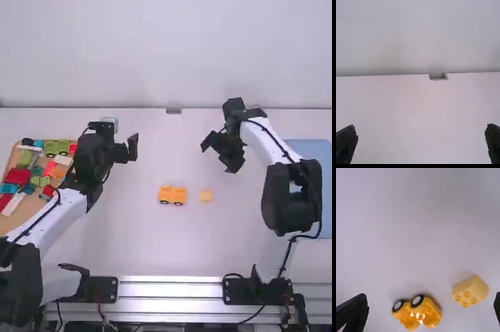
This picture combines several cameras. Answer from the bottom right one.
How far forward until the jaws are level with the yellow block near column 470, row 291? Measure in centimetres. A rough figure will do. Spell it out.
Eight centimetres
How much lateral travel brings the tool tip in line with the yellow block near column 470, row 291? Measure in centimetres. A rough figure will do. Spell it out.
Right six centimetres
